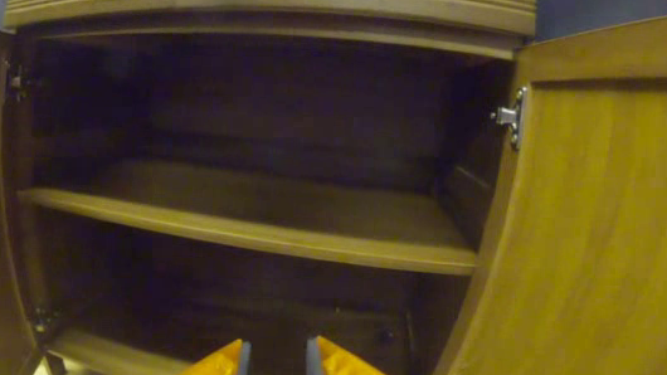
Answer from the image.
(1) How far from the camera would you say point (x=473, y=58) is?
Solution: 33.7 cm
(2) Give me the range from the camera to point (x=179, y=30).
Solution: 30.5 cm
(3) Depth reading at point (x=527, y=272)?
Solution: 24.7 cm
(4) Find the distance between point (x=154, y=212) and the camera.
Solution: 40.5 cm
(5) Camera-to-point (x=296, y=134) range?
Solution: 61.6 cm
